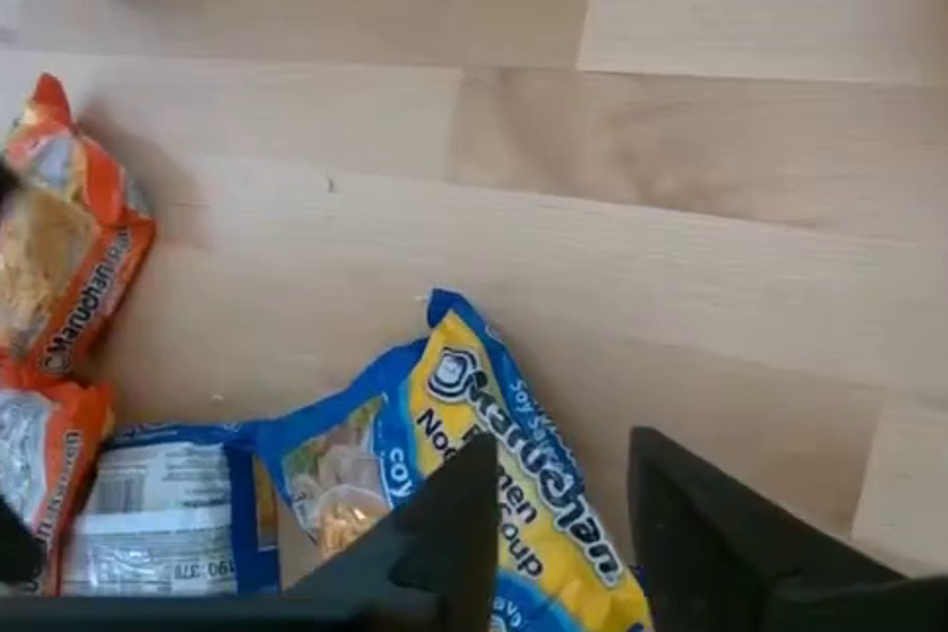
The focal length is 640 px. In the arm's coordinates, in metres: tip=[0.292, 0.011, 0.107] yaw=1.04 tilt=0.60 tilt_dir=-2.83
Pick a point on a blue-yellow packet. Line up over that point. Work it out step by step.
Blue-yellow packet: at (352, 452)
Going straight down, the gripper lands at: (697, 417)
Gap right in the image ≈ -0.115 m
Gap up in the image ≈ -0.014 m
Image right, in the arm's axes = (cos(yaw), sin(yaw)) = (cos(1.04), sin(1.04)) = (0.506, 0.862)
Image up, in the arm's axes = (-sin(yaw), cos(yaw)) = (-0.862, 0.506)
Move = gap right × image right + gap up × image up = -0.115 × (0.506, 0.862) + (-0.014) × (-0.862, 0.506) = (-0.046, -0.106) m
Goal = tip + move = (0.292, 0.011) + (-0.046, -0.106) = (0.246, -0.095) m
Length of the move = √((-0.046)² + (-0.106)²) = 0.116 m
Already lined up (within 0.02 m)? 0.116 ≥ 0.02, so no
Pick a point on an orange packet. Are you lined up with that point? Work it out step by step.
Orange packet: at (42, 422)
Going straight down, the gripper lands at: (697, 417)
Gap right in the image ≈ -0.269 m
Gap up in the image ≈ -0.007 m
Image right, in the arm's axes = (cos(yaw), sin(yaw)) = (cos(1.04), sin(1.04)) = (0.506, 0.862)
Image up, in the arm's axes = (-sin(yaw), cos(yaw)) = (-0.862, 0.506)
Move = gap right × image right + gap up × image up = -0.269 × (0.506, 0.862) + (-0.007) × (-0.862, 0.506) = (-0.130, -0.235) m
Goal = tip + move = (0.292, 0.011) + (-0.130, -0.235) = (0.162, -0.224) m
Length of the move = √((-0.130)² + (-0.235)²) = 0.269 m
Lined up (within 0.02 m)? 0.269 ≥ 0.02, so no
